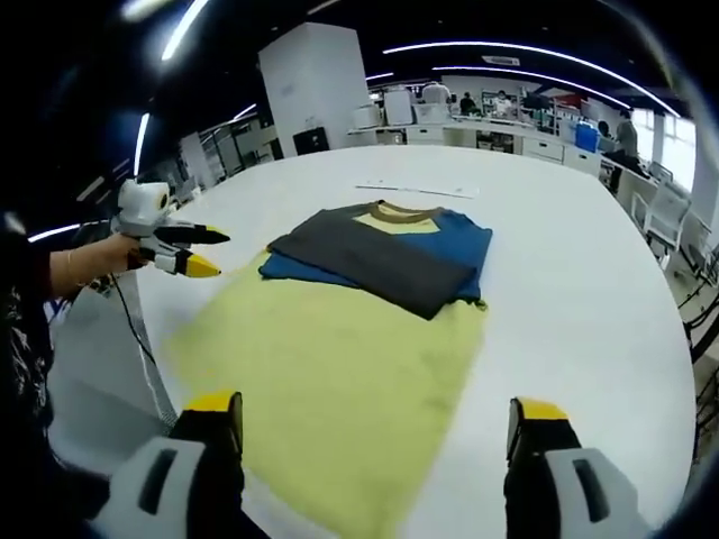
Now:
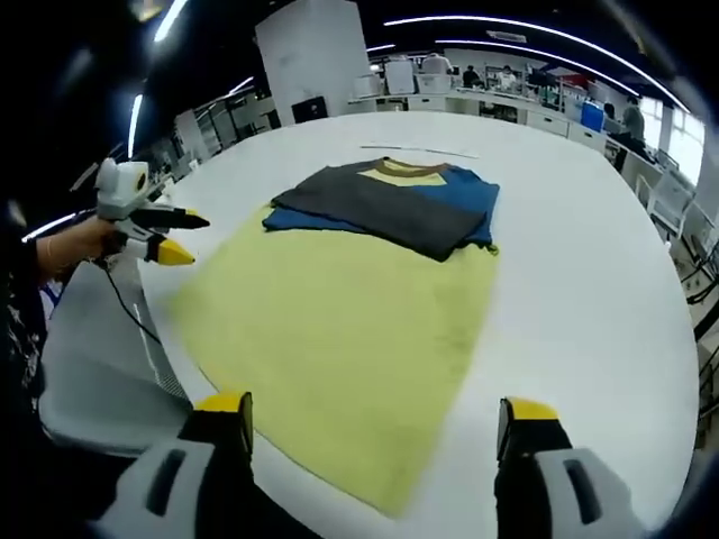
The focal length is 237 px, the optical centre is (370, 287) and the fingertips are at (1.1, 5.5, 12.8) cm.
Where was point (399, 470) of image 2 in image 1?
[382, 514]
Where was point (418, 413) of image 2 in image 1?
[402, 468]
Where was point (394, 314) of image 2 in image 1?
[381, 375]
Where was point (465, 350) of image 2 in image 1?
[450, 413]
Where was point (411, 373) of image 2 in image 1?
[396, 433]
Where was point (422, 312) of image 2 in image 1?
[408, 374]
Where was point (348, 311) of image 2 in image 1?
[337, 370]
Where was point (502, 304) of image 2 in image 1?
[488, 363]
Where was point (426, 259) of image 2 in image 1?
[414, 317]
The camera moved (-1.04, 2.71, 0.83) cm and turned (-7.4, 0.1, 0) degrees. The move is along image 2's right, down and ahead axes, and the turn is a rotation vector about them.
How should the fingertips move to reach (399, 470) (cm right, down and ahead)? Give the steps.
Same point in image 1: (382, 514)
Lens distortion: too large to triangulate
Depth ≈ 11.1 cm
Right of the camera ≈ 1.7 cm
Down from the camera ≈ 11.0 cm
From the fingertips = (right, down, depth) − fingertips = (1.7, 11.0, 11.1) − (1.1, 5.5, 12.8) = (0.6, 5.5, -1.7) cm
Between the fingers? no
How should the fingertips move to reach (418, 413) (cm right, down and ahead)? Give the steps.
Same point in image 1: (402, 468)
Lens distortion: large, but it mostly cancels out here
Corrected for the turn = (402, 468) rotated by (7.4, -0.1, 0) degrees = (399, 424)
Shift in x = 399 − 418 = -19 px
Pixels from centre = 399 − 370 = 29 px
Depth = (focal length × move right − pixels from centre × move ahead) / shift = (237 × (-1.04) − 29 × 0.83) / (-19) = (-246.48 − 24.07) / (-19) = -270.55 / (-19) = 14.2 cm
Right of the camera ≈ 3.2 cm
Down from the camera ≈ 8.6 cm
From the fingertips = (right, down, depth) − fingertips = (3.2, 8.6, 14.2) − (1.1, 5.5, 12.8) = (2.1, 3.1, 1.4) cm
Between the fingers? no
